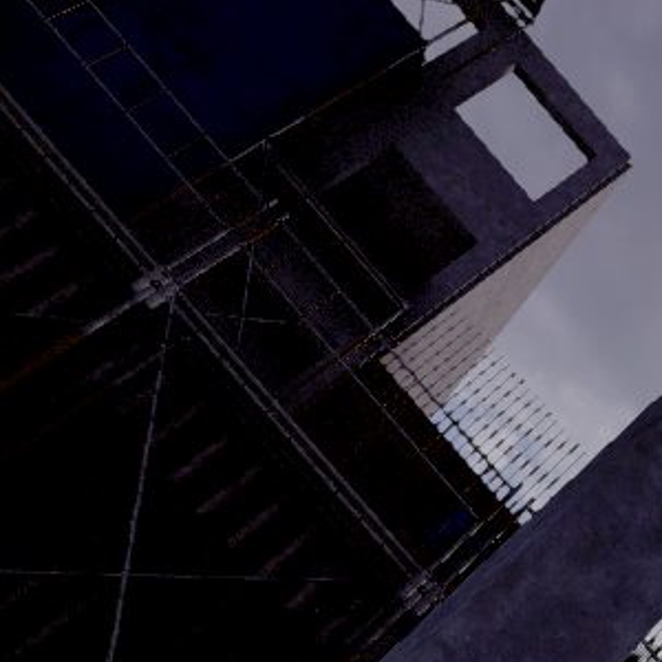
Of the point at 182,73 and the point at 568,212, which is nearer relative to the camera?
the point at 182,73

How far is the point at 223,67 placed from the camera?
14.7 m

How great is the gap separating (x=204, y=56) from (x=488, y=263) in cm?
663

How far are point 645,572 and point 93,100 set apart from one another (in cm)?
1348

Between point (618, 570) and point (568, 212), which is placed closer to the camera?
point (618, 570)

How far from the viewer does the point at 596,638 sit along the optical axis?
2530 millimetres

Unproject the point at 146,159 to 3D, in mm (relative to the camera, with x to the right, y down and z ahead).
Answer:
(-2989, -2741, 13777)

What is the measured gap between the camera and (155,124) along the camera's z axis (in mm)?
14115

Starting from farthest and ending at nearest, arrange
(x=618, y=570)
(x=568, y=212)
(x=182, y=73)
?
(x=568, y=212), (x=182, y=73), (x=618, y=570)

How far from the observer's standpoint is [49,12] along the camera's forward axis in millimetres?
14729

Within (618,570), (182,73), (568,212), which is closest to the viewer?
(618,570)

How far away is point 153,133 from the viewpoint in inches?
553

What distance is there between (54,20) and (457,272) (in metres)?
8.40

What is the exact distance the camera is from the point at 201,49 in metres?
14.8

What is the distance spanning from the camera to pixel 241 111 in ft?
47.3

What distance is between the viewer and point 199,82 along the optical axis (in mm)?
14548

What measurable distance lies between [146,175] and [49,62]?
2.54 metres

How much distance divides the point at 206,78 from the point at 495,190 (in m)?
6.29

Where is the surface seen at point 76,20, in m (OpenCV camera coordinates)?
(-4.21, -5.15, 14.74)

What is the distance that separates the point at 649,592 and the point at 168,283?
19.5 ft

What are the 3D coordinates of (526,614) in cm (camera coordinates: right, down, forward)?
(76, 111, 255)

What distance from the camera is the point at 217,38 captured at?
1494 cm
